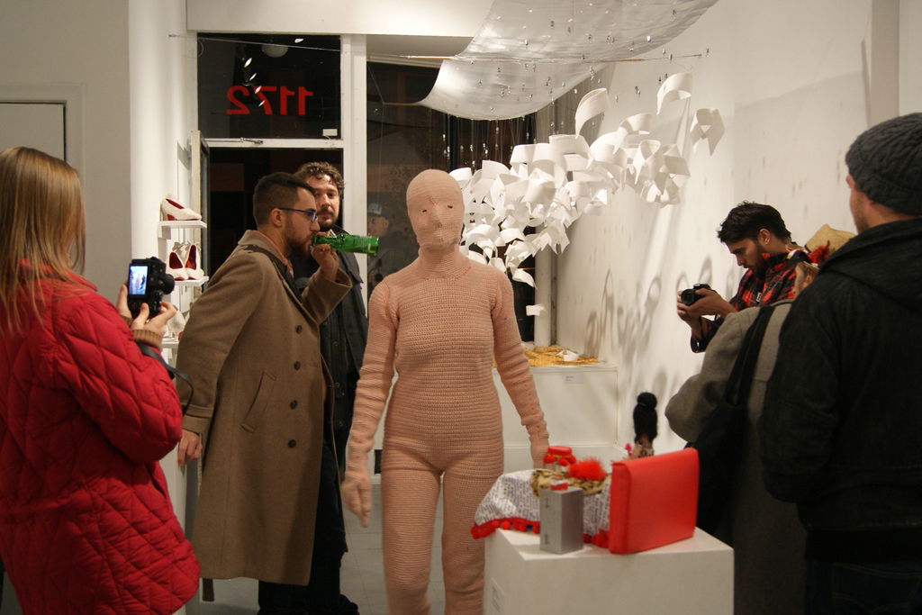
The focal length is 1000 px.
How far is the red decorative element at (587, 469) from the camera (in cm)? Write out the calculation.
Edges: (567, 473), (606, 472)
Real size ~ 9.4 cm
Size in the image = sqrt((606 - 567)**2 + (473 - 472)**2) = 39 px
Distance from the camera = focal length * real size / size in the image = 1000 * 9.4 / 39 = 241.0 cm
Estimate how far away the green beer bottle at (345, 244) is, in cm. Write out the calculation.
Edges: (311, 239), (378, 246)
Real size ~ 22.4 cm
Size in the image = sqrt((378 - 311)**2 + (246 - 239)**2) = 67 px
Distance from the camera = focal length * real size / size in the image = 1000 * 22.4 / 67 = 334.3 cm
